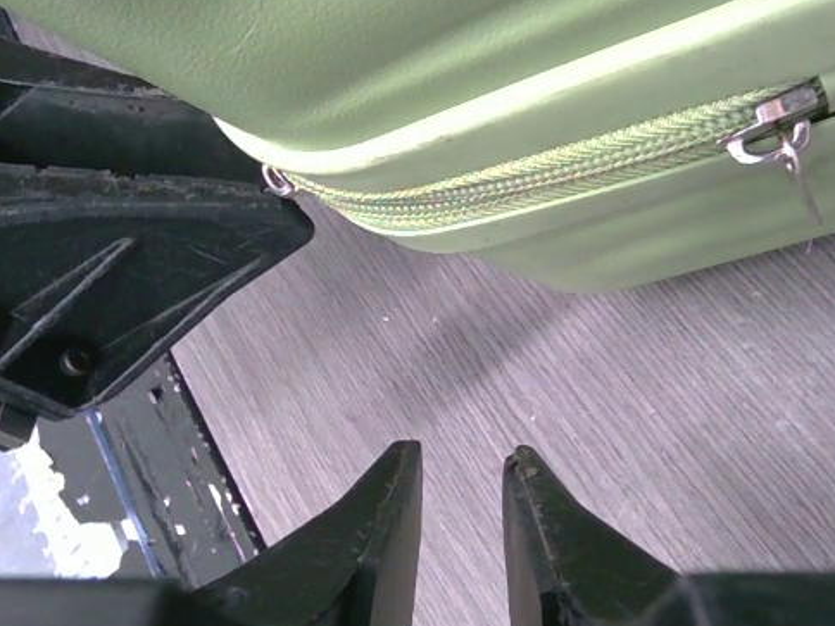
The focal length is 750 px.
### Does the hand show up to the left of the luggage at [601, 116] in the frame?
yes

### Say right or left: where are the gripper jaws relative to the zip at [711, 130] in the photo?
left

